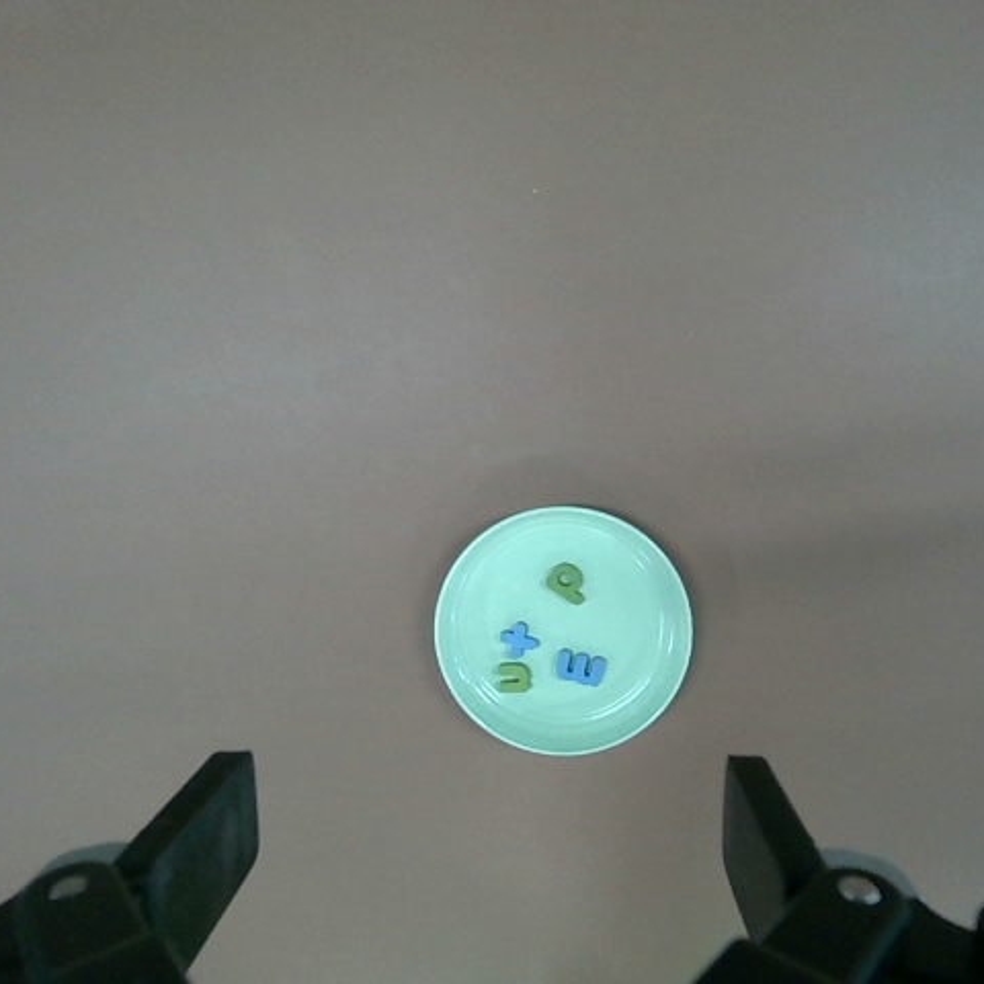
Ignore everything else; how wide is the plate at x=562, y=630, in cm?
19.9
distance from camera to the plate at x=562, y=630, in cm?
63.7
